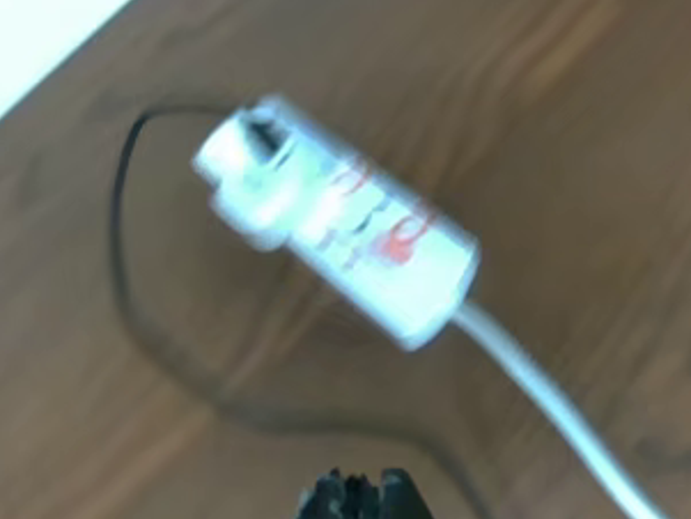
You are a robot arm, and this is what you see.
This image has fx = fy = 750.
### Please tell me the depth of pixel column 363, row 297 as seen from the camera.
431 mm

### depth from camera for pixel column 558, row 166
453 mm

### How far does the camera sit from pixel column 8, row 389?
514 mm

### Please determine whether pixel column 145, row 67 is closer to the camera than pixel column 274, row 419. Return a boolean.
false

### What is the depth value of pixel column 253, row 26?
600 mm

